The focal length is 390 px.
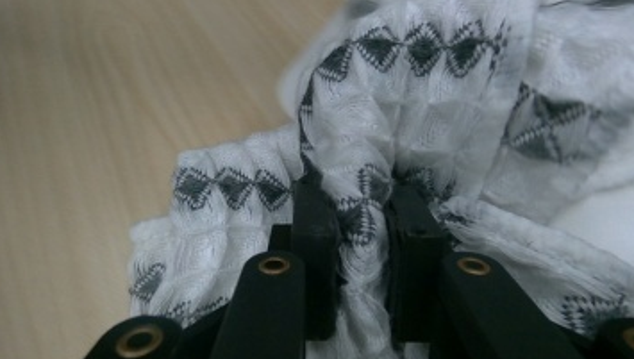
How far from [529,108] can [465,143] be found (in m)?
0.018

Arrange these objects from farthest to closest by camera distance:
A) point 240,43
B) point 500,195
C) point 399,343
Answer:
1. point 240,43
2. point 500,195
3. point 399,343

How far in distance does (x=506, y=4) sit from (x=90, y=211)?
135mm

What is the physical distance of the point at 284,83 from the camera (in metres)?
0.147

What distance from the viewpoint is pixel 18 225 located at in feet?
0.422

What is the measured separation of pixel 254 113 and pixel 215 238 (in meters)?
0.062

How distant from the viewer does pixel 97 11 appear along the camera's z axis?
18.0 cm

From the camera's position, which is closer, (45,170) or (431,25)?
(431,25)

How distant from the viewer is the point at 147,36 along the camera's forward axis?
0.168m

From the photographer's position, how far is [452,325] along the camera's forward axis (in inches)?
2.60

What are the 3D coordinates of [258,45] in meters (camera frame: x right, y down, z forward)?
(-0.024, -0.055, 0.159)

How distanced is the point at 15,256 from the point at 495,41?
0.497ft

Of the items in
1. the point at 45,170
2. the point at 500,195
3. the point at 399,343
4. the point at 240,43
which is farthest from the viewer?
the point at 240,43

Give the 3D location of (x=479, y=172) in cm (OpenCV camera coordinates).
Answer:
(4.0, -0.2, 9.6)

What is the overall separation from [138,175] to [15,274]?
0.154 feet

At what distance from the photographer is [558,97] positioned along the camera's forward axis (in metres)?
0.093

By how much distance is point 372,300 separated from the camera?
3.10 inches

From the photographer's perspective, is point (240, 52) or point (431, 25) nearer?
point (431, 25)

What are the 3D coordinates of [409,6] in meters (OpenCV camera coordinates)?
(0.020, -0.038, 0.084)

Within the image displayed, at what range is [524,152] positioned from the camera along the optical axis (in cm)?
9.8

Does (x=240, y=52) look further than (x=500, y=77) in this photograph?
Yes

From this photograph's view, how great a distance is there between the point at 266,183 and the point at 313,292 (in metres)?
0.033

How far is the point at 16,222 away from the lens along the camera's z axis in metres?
0.130
